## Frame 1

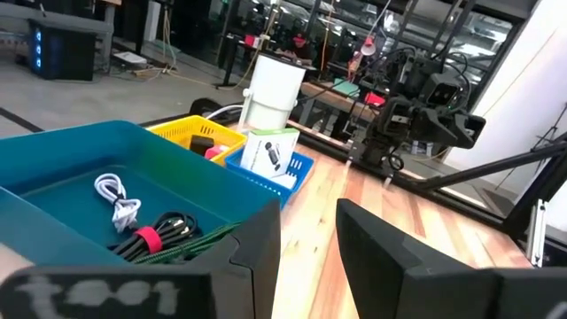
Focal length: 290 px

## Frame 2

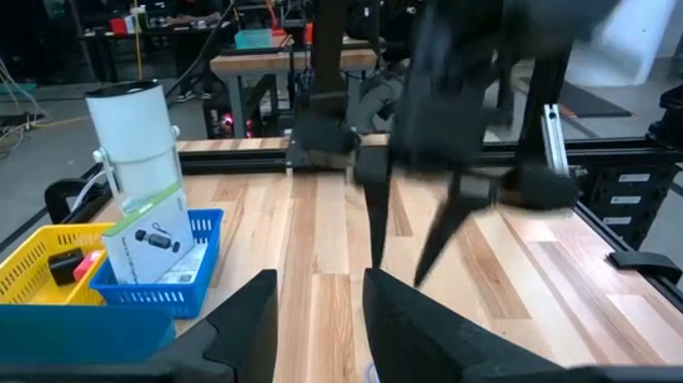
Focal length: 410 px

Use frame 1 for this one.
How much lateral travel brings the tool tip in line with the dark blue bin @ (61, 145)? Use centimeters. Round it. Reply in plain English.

The lateral offset of the dark blue bin @ (61, 145) from the gripper fingertips is 27 cm left.

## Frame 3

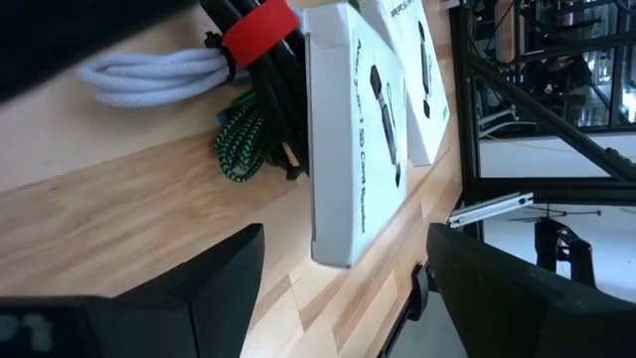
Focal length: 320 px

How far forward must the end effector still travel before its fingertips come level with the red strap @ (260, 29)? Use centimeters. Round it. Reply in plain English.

For the fingertips to be even with the red strap @ (260, 29), the arm must advance 4 cm.

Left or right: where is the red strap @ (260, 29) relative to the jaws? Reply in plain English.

To line up with the red strap @ (260, 29), the gripper must shift left.

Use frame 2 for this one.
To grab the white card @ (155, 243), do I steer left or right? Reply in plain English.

The lateral correction needed for the white card @ (155, 243) is to the left.

